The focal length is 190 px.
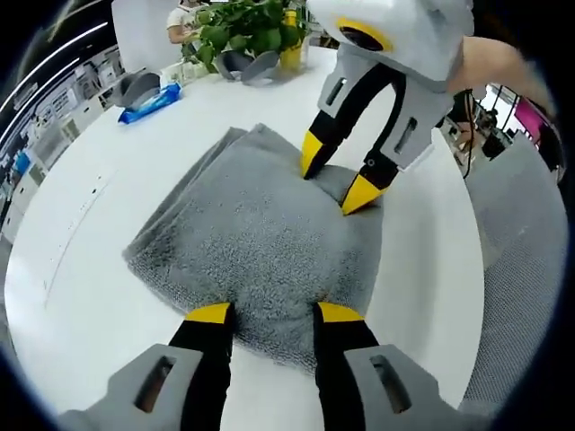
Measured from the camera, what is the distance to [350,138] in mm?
246

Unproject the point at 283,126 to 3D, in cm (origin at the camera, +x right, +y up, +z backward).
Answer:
(0.5, 13.5, -25.7)

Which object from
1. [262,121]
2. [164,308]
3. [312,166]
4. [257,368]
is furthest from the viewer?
[262,121]

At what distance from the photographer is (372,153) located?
11.7 centimetres

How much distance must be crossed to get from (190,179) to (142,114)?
346mm

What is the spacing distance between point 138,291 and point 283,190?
0.16 m

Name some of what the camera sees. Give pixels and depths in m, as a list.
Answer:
- towel (256, 229): 0.138 m

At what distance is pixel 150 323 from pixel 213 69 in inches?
22.23

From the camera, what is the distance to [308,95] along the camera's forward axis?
1.087 ft

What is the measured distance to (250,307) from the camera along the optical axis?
109mm

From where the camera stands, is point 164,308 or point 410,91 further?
point 164,308

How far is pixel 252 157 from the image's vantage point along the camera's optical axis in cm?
18.8

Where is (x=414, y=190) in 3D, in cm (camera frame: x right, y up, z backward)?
(17.0, 3.5, -19.6)

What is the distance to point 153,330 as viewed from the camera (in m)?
0.11

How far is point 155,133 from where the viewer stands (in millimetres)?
267

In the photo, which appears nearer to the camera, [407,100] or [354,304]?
[407,100]

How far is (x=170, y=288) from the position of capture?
4.26 inches

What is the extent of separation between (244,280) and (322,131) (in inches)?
5.06
